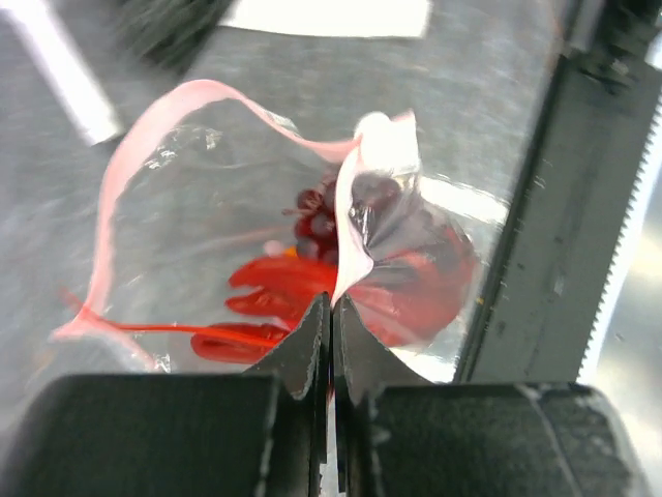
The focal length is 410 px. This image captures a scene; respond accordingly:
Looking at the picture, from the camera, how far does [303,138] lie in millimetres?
444

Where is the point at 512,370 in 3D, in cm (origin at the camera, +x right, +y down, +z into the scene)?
(19.5, 13.3, 44.8)

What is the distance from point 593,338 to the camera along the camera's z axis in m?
0.449

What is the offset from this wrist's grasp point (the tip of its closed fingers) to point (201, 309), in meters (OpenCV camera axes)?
(-0.147, 0.046, 0.294)

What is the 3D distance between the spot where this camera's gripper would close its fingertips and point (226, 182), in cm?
33.1

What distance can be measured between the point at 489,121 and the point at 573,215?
14.0 centimetres

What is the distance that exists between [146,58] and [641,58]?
545 millimetres

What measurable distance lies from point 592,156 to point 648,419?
0.990 feet

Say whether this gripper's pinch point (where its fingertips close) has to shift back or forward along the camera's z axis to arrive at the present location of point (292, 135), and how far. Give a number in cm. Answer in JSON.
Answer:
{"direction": "forward", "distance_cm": 29.4}

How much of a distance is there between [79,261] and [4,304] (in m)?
0.094

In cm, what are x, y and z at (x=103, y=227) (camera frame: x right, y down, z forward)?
(-25.6, -2.5, 44.2)

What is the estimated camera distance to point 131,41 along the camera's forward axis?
0.439 meters

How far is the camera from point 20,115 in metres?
0.438

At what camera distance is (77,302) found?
44.0 centimetres

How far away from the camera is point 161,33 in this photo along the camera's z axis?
0.437m

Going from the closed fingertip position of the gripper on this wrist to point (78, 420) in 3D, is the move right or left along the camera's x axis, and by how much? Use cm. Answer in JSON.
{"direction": "left", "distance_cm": 1.8}

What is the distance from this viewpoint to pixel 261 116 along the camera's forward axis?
44.2 centimetres

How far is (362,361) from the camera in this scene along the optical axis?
8.4 cm

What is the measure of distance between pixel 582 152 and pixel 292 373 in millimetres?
484

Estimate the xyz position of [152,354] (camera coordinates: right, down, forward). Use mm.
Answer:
(-204, 116, 446)

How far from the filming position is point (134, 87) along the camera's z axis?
0.440 metres

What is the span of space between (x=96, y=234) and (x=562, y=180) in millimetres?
517
